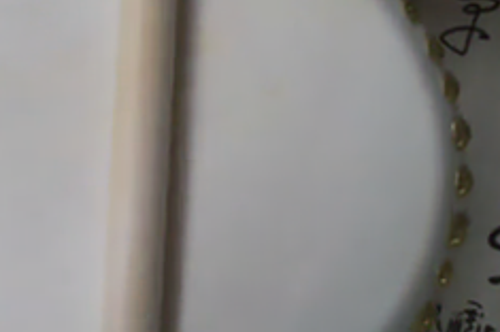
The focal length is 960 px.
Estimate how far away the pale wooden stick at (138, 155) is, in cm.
25.3
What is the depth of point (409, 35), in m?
0.259
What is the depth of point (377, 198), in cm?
25.5
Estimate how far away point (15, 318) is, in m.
0.249
